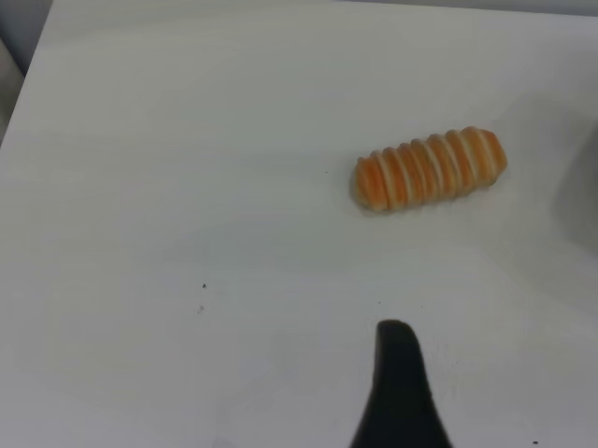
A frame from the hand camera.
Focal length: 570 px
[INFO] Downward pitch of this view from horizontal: 62 deg
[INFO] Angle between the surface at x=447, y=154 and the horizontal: 2 deg
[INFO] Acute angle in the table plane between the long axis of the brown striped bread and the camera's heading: 69 deg
